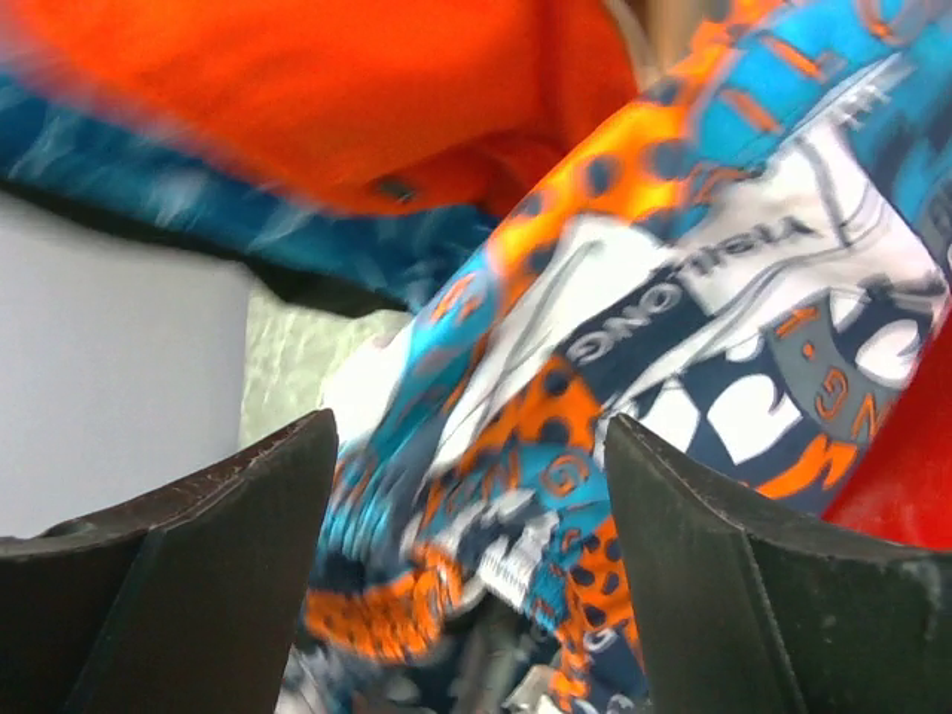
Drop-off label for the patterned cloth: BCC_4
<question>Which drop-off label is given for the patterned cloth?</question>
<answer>The patterned cloth's drop-off label is BCC_4.</answer>
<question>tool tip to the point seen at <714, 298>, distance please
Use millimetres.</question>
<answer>95 mm</answer>
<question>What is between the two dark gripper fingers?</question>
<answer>Part of the patterned cloth with printed lettering is between the two dark fingers.</answer>
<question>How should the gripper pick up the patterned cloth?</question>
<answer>Pinch a raised fold of the cloth between the jaws and lift it slowly so it doesn't snag.</answer>
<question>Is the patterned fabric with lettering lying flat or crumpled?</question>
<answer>Crumpled</answer>
